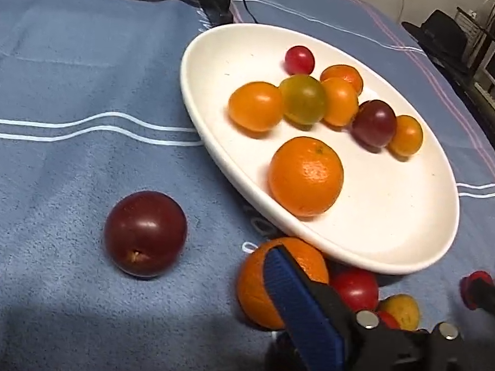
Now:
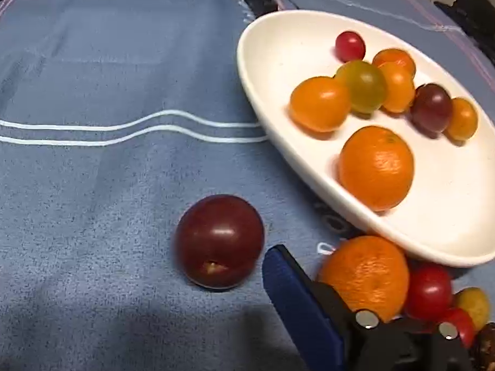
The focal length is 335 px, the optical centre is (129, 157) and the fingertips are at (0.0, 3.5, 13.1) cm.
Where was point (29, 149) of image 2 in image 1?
out of view
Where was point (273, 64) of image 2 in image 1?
[218, 74]
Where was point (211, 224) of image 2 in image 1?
[136, 217]
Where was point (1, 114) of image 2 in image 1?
out of view
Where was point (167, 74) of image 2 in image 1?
[116, 77]
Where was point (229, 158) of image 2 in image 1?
[165, 159]
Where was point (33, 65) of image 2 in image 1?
out of view
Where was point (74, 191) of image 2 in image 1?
[20, 181]
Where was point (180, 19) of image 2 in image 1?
[137, 25]
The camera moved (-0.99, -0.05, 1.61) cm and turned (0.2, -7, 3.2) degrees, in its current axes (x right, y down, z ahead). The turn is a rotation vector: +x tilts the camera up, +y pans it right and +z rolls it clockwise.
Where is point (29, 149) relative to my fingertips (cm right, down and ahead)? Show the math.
Match in image 1: out of view, so can't triangulate
Depth ~ 19.1 cm
Right of the camera ~ -5.9 cm
Down from the camera ~ -0.5 cm
From the fingertips = (right, down, depth) - fingertips = (-5.9, -0.5, 19.1) - (0.0, 3.5, 13.1) = (-5.9, -4.0, 6.0) cm
Would the fingertips close on that exact spot? no
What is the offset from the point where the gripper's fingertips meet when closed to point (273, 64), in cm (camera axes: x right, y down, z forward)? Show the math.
Match in image 1: (218, 74)
Lens distortion: too large to triangulate
Depth ~ 22.9 cm
Right of the camera ~ 10.8 cm
Down from the camera ~ -7.0 cm
From the fingertips = (right, down, depth) - fingertips = (10.8, -7.0, 22.9) - (0.0, 3.5, 13.1) = (10.8, -10.5, 9.8) cm
Would the fingertips close on that exact spot? no
